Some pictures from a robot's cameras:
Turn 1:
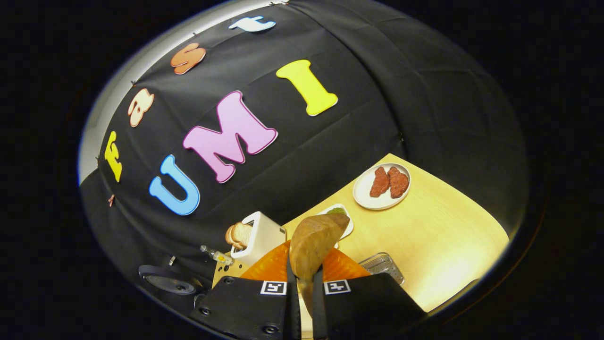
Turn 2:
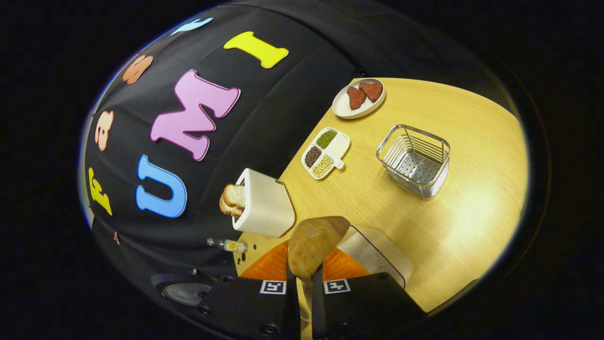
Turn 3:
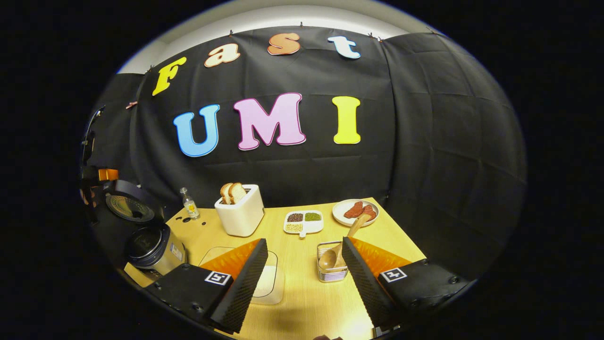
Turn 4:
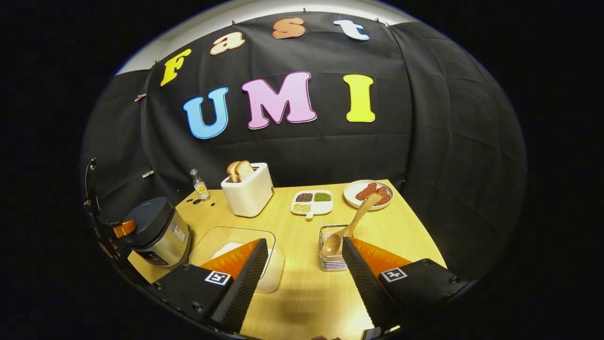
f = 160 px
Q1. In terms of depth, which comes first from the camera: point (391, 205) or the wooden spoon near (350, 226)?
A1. The wooden spoon near (350, 226), I think.

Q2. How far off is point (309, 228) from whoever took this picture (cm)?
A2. That's 45.0 cm.

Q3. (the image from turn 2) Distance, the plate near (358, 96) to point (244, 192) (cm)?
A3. Best guess: 49.6 cm.

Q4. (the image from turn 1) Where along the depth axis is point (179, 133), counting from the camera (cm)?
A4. About 47.6 cm.

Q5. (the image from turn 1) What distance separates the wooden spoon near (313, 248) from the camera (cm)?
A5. Looks like 8.7 cm.

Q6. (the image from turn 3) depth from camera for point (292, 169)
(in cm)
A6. 80.3 cm, roughly.

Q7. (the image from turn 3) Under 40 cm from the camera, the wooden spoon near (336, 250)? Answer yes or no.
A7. yes

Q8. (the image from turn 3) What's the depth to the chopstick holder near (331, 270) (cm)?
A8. The chopstick holder near (331, 270) sits about 27.4 cm away.

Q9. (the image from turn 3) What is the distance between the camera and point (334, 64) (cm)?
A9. Roughly 67.0 cm.

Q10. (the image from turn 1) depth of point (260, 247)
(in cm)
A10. It's 40.2 cm away.

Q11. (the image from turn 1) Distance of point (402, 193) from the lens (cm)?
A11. 37.0 cm or so.

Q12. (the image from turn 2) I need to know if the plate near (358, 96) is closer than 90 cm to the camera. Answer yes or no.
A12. yes

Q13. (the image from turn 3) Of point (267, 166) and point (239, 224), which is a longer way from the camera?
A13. Farther: point (267, 166)

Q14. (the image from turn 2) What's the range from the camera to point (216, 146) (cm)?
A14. Estimated at 53.3 cm.

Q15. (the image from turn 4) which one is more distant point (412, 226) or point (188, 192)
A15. Point (188, 192) is further.

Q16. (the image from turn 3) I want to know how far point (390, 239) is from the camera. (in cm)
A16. Looks like 41.7 cm.

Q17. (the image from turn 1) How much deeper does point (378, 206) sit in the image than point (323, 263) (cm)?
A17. It's 31.8 cm deeper.

